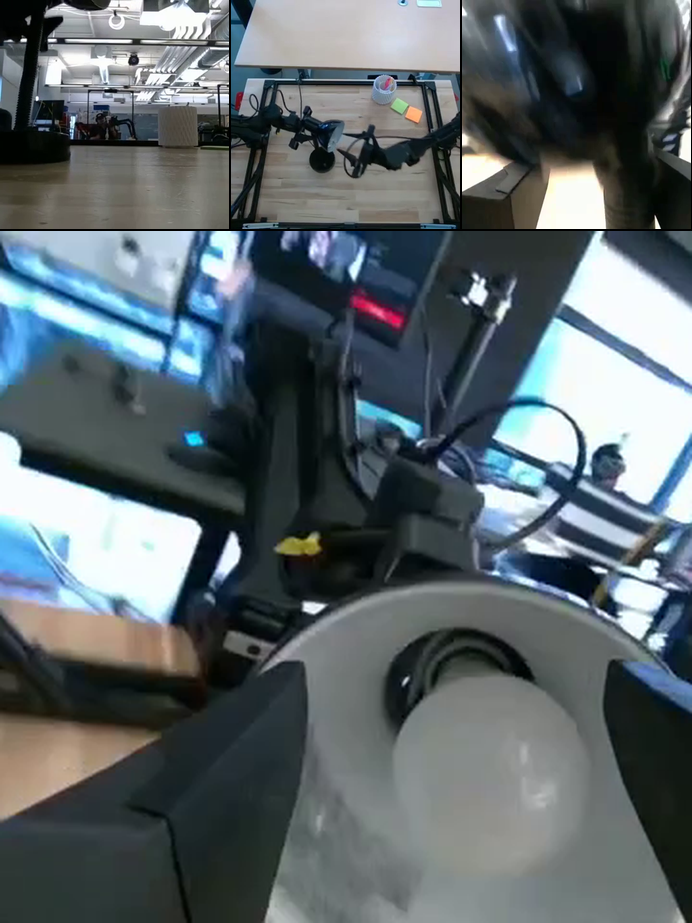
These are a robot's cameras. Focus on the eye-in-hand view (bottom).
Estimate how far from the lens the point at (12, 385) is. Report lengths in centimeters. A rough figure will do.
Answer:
Estimated at 89 centimeters.
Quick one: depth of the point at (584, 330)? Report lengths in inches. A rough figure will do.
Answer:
About 127 inches from the camera.
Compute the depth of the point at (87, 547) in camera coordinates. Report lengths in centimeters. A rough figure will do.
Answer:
Somewhere near 234 centimeters.
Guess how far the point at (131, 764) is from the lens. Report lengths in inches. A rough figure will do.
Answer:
That's 3 inches.
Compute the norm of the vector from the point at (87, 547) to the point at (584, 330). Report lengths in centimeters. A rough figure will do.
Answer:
The distance is about 266 centimeters.
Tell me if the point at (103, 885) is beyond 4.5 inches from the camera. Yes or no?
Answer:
No
